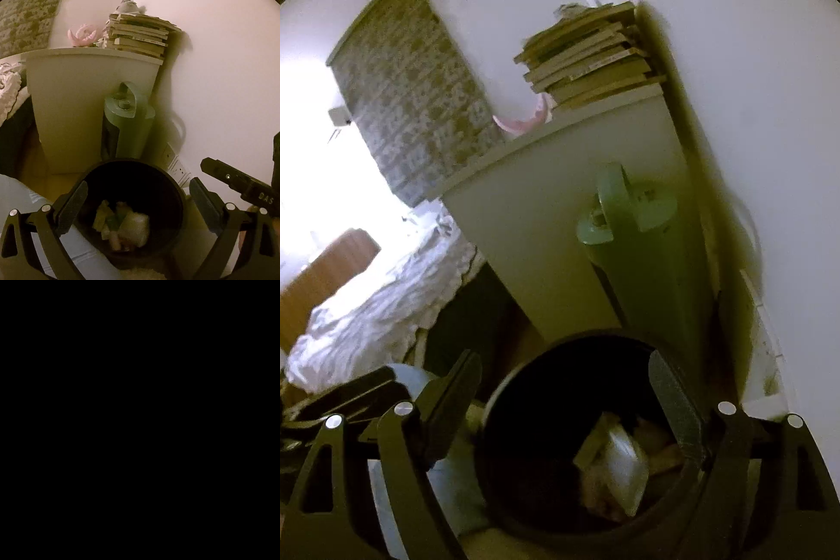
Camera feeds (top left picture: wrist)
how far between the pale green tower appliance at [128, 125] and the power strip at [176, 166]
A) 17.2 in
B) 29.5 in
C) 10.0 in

C

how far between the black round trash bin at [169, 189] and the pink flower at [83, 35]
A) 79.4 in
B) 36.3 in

B

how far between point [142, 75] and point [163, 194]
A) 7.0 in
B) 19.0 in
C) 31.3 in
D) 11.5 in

B

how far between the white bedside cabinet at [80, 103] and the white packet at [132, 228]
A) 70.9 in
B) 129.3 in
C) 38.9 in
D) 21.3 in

D

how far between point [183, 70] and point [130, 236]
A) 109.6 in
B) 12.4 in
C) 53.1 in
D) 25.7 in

D

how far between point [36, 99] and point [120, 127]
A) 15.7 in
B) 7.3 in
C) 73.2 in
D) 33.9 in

A

